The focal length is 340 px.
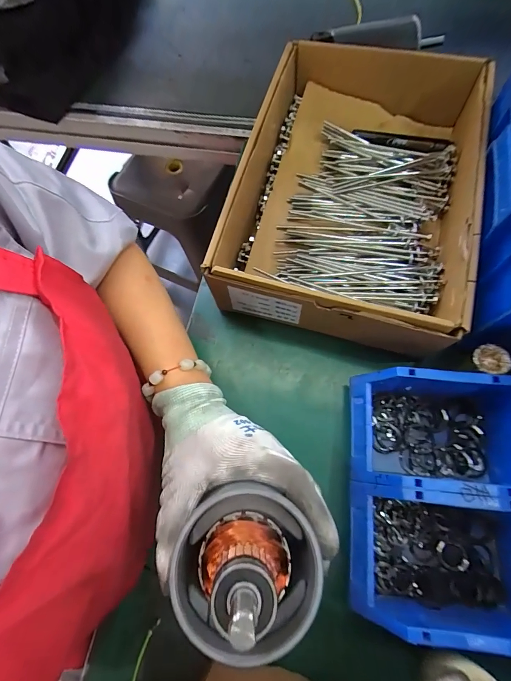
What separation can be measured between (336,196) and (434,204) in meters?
0.123

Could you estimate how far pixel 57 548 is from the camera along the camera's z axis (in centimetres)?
16.9

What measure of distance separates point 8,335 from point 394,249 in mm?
380

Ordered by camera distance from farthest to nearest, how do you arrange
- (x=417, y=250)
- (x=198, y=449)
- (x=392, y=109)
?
(x=392, y=109) → (x=417, y=250) → (x=198, y=449)

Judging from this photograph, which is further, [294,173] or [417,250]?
[294,173]

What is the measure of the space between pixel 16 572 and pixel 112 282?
22.0 centimetres

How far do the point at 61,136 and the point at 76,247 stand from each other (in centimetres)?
52.0

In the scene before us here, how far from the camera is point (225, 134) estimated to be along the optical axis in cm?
55.4

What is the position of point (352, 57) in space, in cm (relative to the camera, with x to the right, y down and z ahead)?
(13.3, -38.7, 46.6)

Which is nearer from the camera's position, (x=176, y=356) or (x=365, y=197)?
(x=176, y=356)

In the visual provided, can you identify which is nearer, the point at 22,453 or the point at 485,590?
the point at 22,453

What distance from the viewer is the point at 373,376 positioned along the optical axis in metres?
0.343

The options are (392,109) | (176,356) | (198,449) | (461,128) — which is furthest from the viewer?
(392,109)

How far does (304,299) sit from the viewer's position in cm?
33.8

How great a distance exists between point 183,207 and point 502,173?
0.714m

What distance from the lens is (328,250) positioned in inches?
15.83

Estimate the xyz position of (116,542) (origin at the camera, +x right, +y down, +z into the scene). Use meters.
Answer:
(-0.088, 0.127, 0.214)

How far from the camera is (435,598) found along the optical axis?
0.313 metres

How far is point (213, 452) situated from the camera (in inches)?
9.01

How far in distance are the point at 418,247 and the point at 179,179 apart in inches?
27.44

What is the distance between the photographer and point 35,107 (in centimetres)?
59.1

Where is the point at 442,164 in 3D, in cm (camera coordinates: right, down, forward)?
(23.8, -22.5, 43.5)

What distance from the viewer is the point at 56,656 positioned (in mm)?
190
